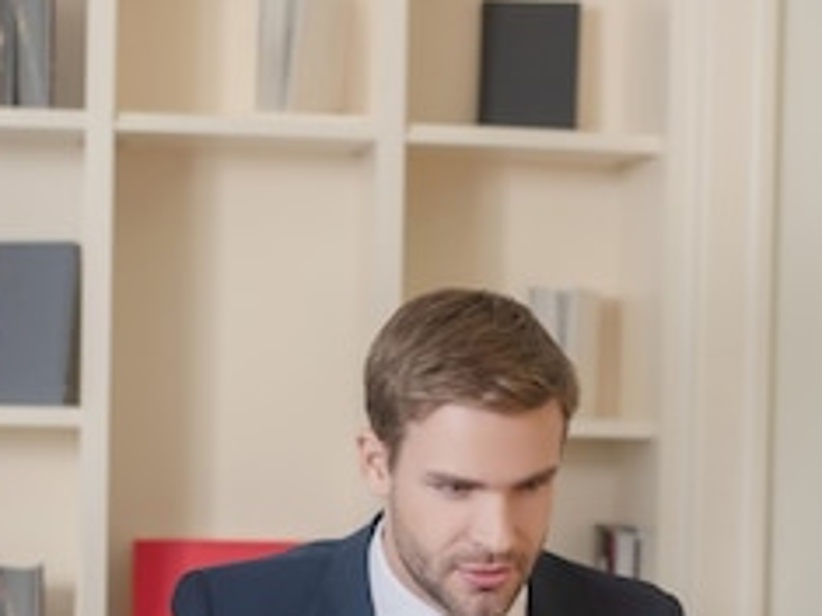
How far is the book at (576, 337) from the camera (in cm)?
334.6
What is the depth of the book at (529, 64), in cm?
337.3
